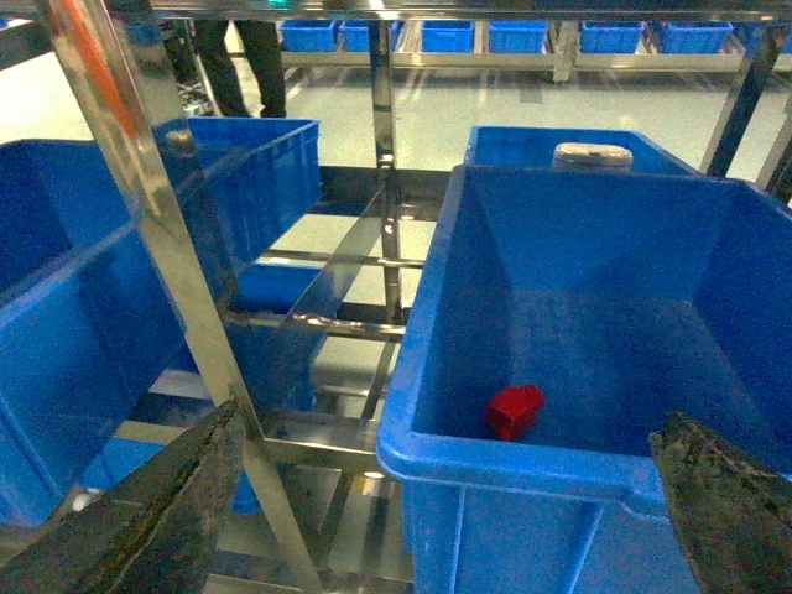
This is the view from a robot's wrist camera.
The gap between the jaw tips and the small red block is about 37.1 cm.
